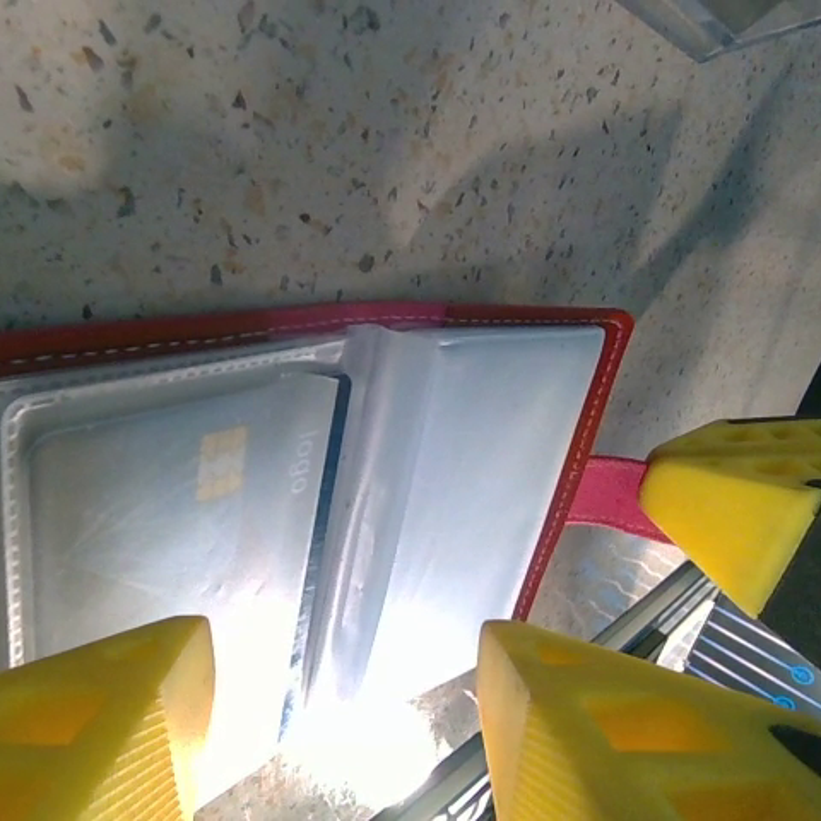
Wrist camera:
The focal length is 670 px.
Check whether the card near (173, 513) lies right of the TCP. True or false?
False.
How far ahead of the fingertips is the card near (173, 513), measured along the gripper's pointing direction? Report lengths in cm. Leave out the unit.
1
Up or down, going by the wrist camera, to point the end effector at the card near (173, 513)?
up
